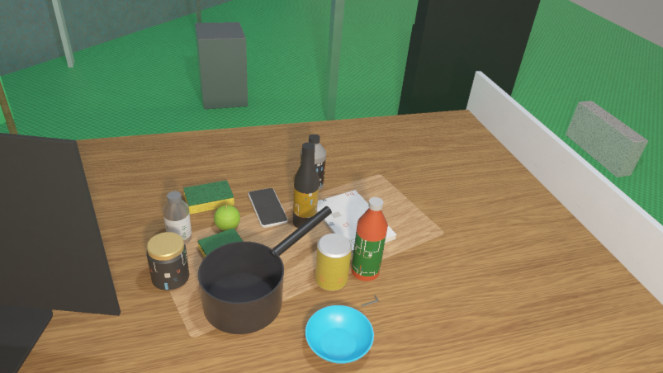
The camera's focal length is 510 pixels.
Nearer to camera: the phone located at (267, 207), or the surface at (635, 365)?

the surface at (635, 365)

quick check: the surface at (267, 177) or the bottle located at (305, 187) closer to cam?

the bottle located at (305, 187)

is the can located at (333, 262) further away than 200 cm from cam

no

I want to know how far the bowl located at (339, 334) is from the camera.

103.5 cm

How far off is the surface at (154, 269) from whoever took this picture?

105.9 cm

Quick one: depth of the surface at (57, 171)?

71.8 cm

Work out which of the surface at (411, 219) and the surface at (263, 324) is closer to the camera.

the surface at (263, 324)

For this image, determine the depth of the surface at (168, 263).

104.7 cm

